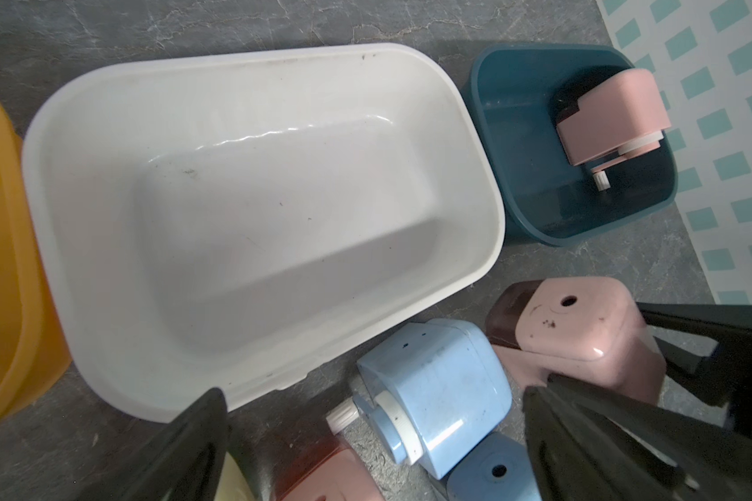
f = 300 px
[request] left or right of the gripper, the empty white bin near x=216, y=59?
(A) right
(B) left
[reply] (B)
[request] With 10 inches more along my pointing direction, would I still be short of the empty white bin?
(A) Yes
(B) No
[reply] (B)
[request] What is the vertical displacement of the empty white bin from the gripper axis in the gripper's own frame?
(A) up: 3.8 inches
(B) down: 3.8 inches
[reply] (A)
